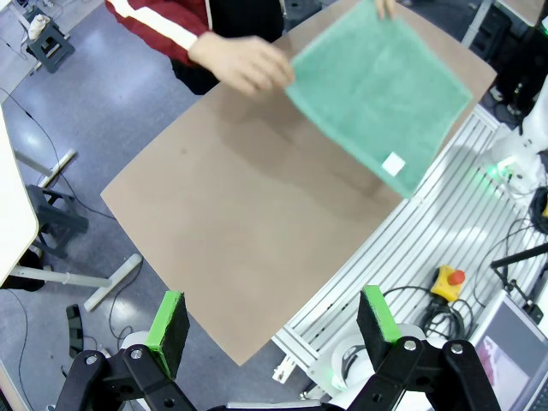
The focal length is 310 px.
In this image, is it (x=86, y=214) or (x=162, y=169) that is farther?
(x=86, y=214)

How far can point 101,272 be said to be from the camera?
1.661 meters

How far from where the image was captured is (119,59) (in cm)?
214.6

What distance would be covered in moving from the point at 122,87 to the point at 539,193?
2567mm

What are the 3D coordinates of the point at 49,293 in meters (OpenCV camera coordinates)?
(-1.500, 0.553, 1.651)

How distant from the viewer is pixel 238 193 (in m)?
0.753

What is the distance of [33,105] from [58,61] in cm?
52.7

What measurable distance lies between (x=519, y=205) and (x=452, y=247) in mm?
322

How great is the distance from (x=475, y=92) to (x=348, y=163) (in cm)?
52.1

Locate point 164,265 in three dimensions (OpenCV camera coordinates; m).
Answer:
(-0.264, 0.135, 0.722)

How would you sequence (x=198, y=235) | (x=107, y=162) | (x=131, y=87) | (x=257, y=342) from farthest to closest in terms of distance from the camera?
(x=131, y=87) → (x=107, y=162) → (x=198, y=235) → (x=257, y=342)

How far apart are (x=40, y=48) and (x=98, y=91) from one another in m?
0.827

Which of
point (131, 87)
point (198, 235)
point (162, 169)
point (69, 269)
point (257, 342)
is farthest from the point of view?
point (131, 87)

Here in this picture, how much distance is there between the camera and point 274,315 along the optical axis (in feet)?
2.186

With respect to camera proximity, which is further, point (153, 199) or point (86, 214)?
point (86, 214)

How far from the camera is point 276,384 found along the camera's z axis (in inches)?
55.92

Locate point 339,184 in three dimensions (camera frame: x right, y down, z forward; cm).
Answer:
(16.0, -6.3, 73.7)

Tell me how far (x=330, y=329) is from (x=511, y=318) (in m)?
0.544

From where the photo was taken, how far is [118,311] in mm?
1591

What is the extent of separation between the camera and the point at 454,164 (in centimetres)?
86.9

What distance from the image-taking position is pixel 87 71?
2.161 meters

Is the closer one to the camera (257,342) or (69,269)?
(257,342)

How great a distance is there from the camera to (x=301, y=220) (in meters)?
0.721
